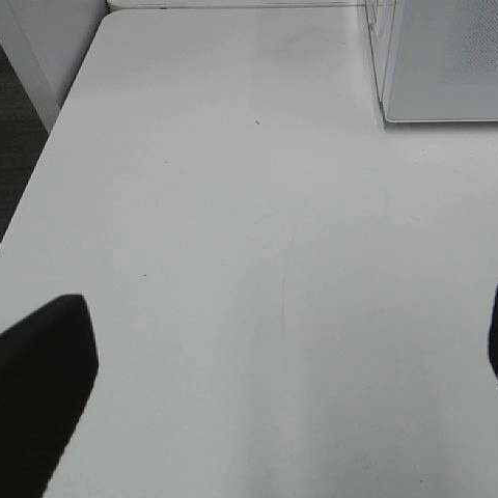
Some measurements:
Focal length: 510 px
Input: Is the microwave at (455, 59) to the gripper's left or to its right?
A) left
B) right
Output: B) right
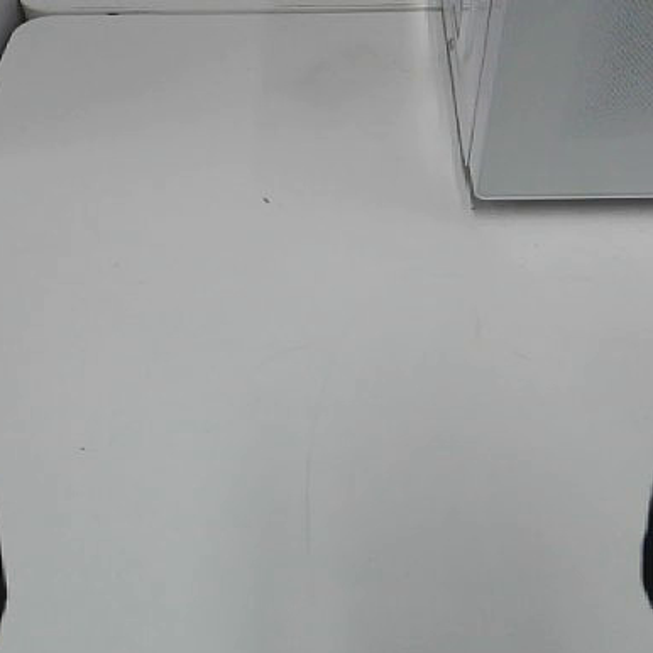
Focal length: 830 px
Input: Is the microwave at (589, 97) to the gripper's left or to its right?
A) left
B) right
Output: B) right
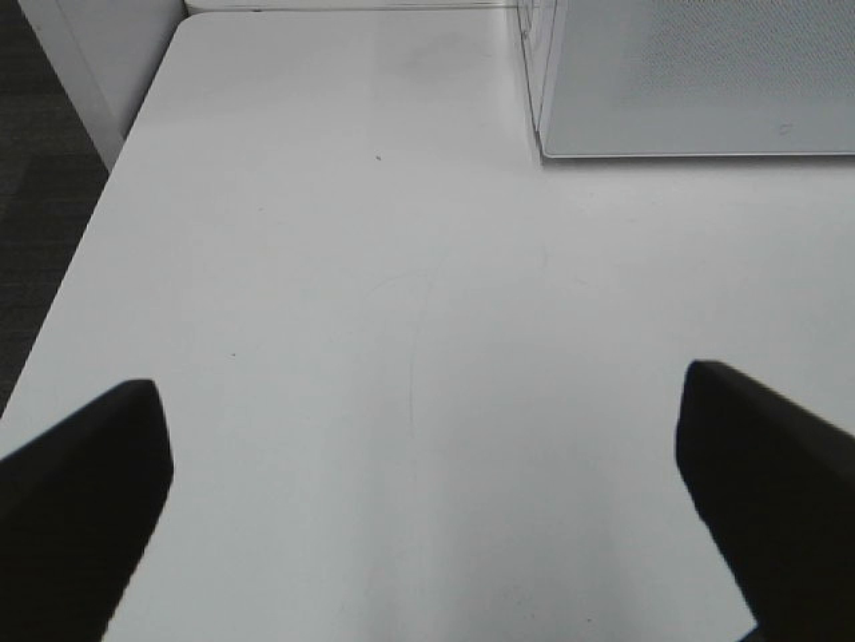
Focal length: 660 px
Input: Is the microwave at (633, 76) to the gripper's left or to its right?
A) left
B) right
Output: B) right
